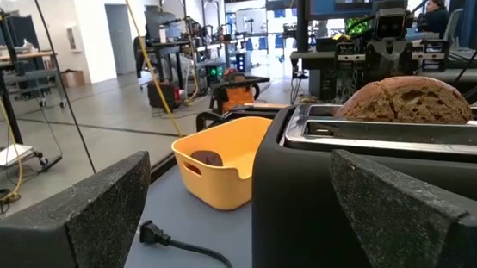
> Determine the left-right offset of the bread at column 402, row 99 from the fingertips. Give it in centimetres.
Should be 12.6 centimetres to the right.
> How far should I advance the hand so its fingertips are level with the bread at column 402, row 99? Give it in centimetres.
Still 10.4 centimetres.
